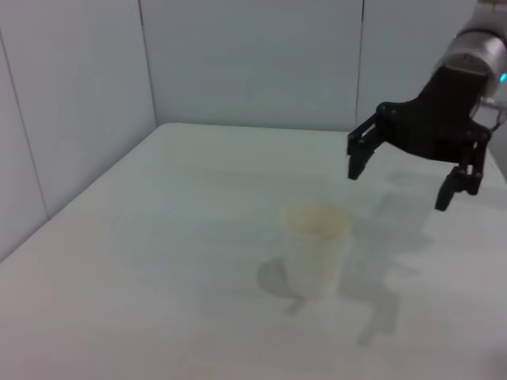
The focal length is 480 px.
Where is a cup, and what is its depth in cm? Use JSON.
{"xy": [315, 246], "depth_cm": 43.2}
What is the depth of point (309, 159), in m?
0.769
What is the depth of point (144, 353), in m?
0.414
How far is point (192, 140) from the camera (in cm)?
84.8
